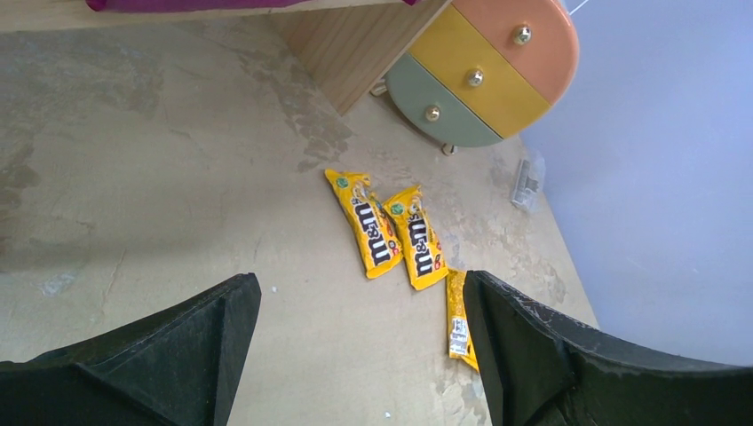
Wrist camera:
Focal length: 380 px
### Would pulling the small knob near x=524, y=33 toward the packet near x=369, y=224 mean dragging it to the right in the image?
no

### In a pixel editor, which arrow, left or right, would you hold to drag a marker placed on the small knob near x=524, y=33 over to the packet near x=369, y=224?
left

